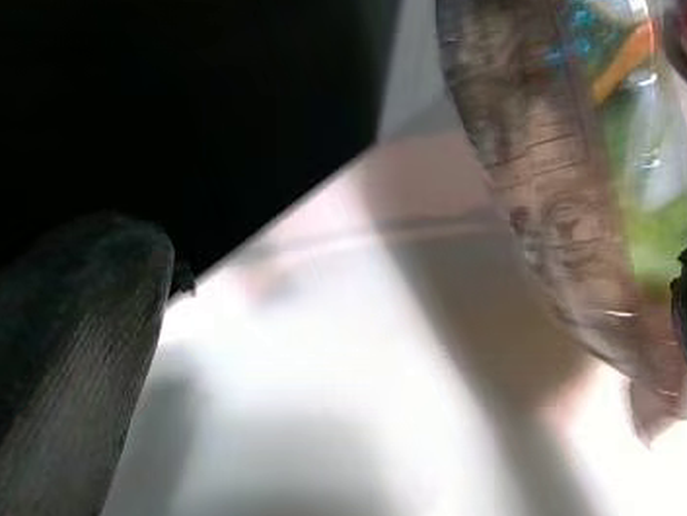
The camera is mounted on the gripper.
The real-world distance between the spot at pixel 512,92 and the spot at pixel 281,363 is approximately 9.9 cm.
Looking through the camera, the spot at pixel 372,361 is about 19.6 cm away.
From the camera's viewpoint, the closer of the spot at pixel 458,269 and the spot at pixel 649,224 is the spot at pixel 649,224.
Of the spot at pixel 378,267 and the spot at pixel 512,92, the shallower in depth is the spot at pixel 512,92.
